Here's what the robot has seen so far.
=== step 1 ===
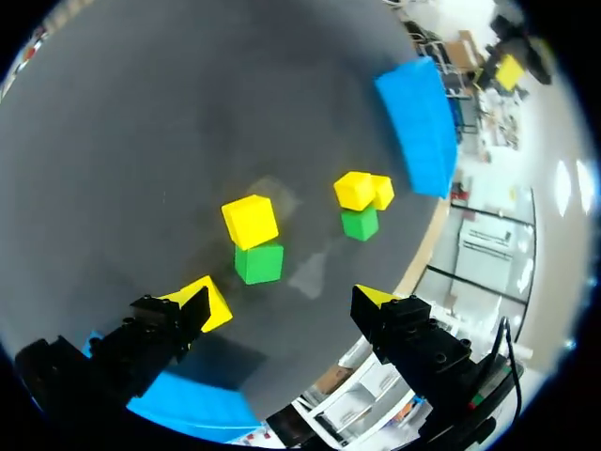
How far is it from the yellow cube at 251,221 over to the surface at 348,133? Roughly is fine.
Just about 15 centimeters.
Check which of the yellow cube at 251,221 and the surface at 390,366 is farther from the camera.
The more distant is the surface at 390,366.
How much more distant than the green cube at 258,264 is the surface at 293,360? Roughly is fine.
My estimate is 9 centimeters.
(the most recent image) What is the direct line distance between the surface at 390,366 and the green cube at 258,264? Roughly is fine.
About 136 centimeters.
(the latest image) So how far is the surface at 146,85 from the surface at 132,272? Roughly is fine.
It comes to 15 centimeters.
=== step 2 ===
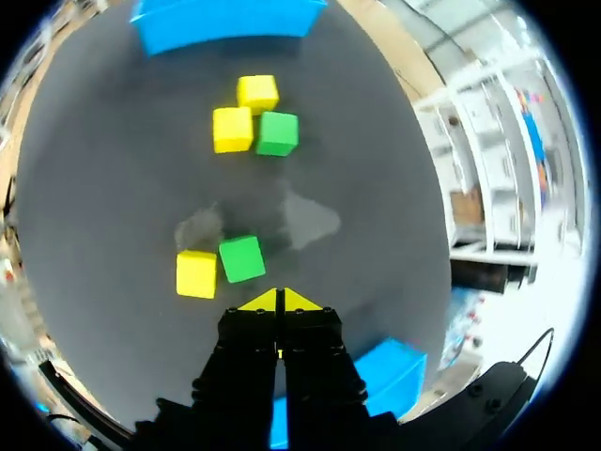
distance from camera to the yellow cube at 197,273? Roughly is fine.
Around 13 centimeters.
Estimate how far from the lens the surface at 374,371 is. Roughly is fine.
17 centimeters.
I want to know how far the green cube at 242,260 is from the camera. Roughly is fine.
Maybe 14 centimeters.
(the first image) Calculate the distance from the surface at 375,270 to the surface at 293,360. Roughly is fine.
Around 18 centimeters, point to point.
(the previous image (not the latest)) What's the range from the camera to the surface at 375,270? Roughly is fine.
Its depth is about 27 centimeters.
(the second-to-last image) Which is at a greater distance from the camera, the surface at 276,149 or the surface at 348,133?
The surface at 348,133 is the more distant one.
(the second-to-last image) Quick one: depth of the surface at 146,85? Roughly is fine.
Somewhere near 10 centimeters.
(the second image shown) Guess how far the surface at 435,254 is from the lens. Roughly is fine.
The camera is 23 centimeters from the surface at 435,254.
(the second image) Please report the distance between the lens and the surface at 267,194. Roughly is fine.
Maybe 18 centimeters.
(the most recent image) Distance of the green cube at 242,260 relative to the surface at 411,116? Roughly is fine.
roughly 30 centimeters
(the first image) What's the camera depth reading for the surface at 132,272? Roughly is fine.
12 centimeters, roughly.
